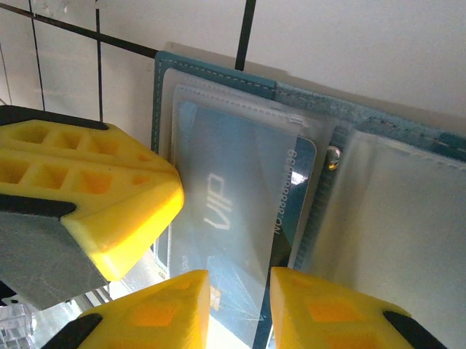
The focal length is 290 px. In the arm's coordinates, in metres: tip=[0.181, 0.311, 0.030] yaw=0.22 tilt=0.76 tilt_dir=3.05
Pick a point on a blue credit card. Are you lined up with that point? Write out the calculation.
Blue credit card: at (240, 189)
Going straight down, the gripper lands at: (255, 272)
Error right in the picture ≈ -0.003 m
Error up in the picture ≈ 0.029 m
Picture right, in the arm's axes = (cos(yaw), sin(yaw)) = (cos(0.22), sin(0.22)) = (0.976, 0.218)
Picture up, in the arm's axes = (-sin(yaw), cos(yaw)) = (-0.218, 0.976)
Move = error right × picture right + error up × picture up = -0.003 × (0.976, 0.218) + 0.029 × (-0.218, 0.976) = (-0.009, 0.028) m
New position = tip + move = (0.181, 0.311) + (-0.009, 0.028) = (0.172, 0.339) m
Distance to move = √((-0.009)² + 0.028²) = 0.029 m
Lined up (within 0.02 m)? 0.029 ≥ 0.02, so no
